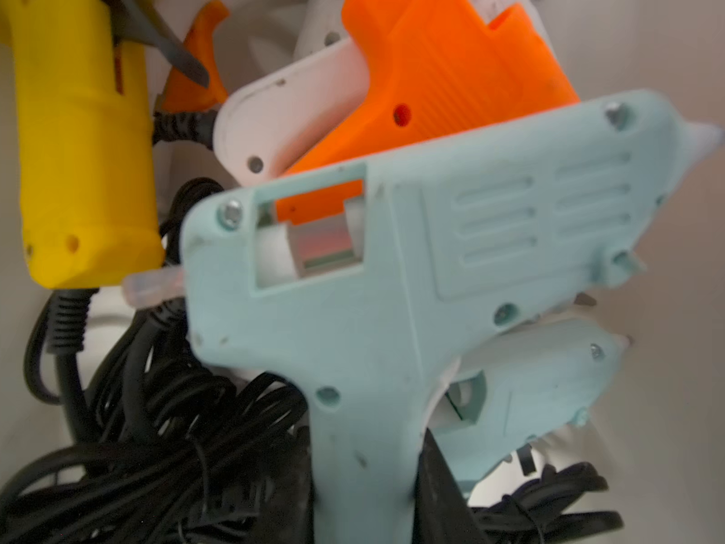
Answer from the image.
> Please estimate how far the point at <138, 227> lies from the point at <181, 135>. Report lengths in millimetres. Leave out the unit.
34
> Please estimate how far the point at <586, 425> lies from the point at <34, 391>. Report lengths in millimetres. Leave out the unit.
253
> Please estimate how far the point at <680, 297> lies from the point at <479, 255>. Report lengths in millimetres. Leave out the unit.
169
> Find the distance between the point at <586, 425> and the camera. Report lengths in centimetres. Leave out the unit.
15.8
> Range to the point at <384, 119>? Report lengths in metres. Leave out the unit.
0.079
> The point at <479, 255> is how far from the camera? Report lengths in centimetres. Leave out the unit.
6.1
